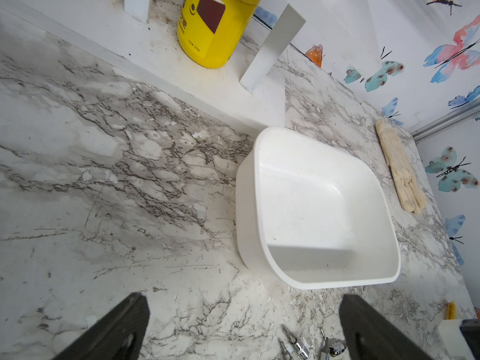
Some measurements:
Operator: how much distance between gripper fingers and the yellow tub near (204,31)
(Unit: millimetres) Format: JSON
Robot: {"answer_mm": 256}
